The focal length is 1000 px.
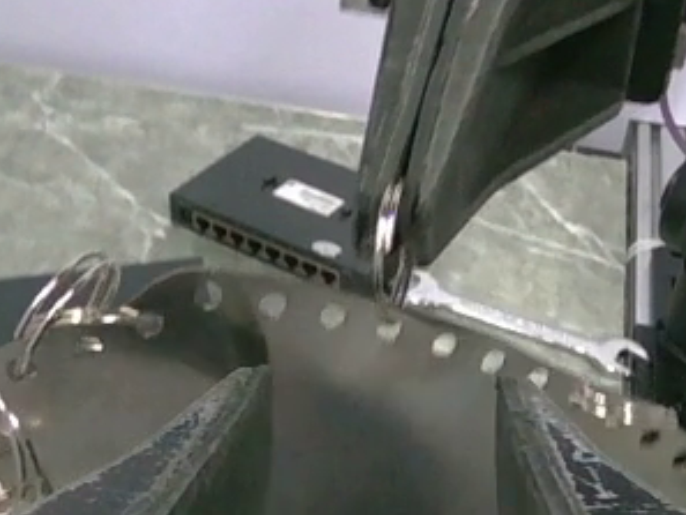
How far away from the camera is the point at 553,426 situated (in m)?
0.116

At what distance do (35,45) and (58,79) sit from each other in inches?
3.49

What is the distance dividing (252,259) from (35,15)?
388 mm

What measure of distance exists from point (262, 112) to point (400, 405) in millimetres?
661

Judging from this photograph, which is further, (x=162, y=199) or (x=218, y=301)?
(x=162, y=199)

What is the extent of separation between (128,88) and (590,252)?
41.3 centimetres

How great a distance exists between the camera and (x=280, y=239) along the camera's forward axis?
657 millimetres

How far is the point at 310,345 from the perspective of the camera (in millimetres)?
196

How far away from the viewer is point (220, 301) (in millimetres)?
195

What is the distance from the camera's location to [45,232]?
27.28 inches

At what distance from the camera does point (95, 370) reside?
20.3 cm

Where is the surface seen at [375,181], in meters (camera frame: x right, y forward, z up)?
(0.005, 0.154, 0.012)

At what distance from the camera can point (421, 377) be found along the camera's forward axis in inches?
7.73

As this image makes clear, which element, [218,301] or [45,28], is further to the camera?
[45,28]

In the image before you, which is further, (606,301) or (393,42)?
(606,301)

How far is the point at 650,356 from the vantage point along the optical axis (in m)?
0.596

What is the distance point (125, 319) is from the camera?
0.657 ft

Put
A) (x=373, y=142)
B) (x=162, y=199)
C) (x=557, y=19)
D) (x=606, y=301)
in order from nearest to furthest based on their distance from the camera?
(x=373, y=142) < (x=557, y=19) < (x=606, y=301) < (x=162, y=199)

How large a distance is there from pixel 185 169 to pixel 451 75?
0.619 meters

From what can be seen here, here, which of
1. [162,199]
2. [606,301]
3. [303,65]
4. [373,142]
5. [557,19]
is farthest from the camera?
[303,65]

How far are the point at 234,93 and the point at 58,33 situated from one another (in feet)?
0.545

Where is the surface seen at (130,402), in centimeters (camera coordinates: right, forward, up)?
(-4.2, 20.3, -2.9)

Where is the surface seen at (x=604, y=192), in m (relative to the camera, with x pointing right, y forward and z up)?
(0.202, 0.759, 0.050)
